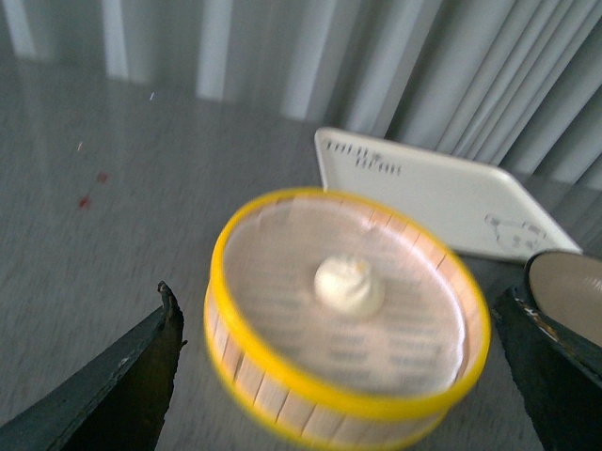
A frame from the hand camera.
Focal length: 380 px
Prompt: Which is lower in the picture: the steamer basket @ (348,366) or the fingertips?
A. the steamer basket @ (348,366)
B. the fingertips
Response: A.

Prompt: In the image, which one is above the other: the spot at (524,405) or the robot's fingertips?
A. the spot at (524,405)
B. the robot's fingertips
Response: B.

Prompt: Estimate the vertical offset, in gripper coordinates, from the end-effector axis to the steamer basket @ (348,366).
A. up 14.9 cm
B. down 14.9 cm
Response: B.

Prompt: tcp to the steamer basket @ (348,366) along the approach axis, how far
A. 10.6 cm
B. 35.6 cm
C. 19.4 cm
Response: A.

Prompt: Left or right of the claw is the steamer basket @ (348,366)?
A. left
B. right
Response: B.

